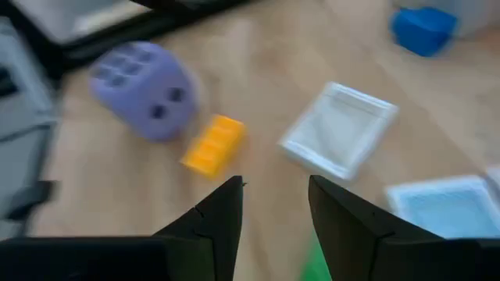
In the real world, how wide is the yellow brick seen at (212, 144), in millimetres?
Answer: 37 mm
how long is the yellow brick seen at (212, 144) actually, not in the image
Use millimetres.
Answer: 63 mm
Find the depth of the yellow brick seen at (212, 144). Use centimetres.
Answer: 25.0 cm
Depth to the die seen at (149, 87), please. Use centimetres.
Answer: 24.4 cm
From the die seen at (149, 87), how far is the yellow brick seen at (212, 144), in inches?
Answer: 3.3 in
